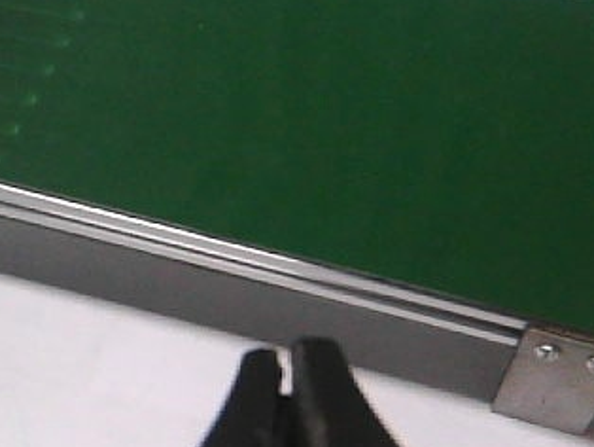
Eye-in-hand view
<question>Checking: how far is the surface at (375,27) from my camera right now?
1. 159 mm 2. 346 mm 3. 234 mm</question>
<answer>2.</answer>
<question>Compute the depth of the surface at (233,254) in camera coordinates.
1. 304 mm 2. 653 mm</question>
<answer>1.</answer>
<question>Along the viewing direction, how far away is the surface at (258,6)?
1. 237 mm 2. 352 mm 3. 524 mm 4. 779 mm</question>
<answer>2.</answer>
